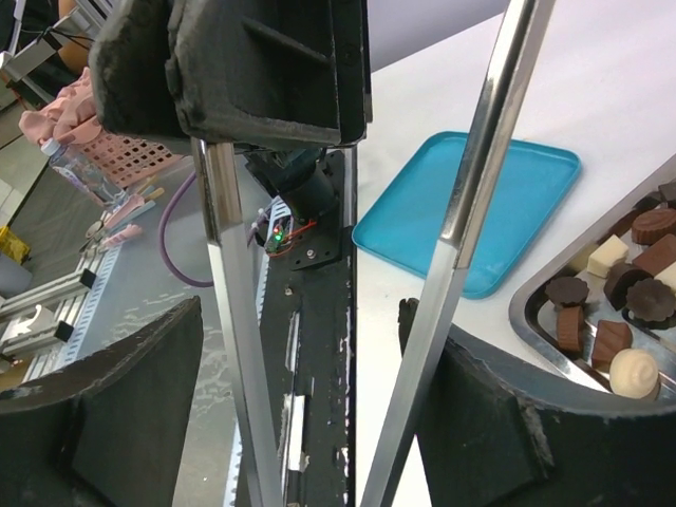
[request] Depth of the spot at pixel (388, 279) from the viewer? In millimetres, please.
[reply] Estimated at 490 mm.
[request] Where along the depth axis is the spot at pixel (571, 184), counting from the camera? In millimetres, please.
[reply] It's 448 mm away.
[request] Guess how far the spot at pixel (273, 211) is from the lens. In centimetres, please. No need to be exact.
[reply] Maybe 65 cm.
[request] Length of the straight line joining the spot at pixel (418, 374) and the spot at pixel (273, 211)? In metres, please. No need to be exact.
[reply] Straight line: 0.57 m.
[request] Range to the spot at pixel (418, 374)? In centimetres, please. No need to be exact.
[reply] 10 cm, roughly.
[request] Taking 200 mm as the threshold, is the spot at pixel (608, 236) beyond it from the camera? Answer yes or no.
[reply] Yes
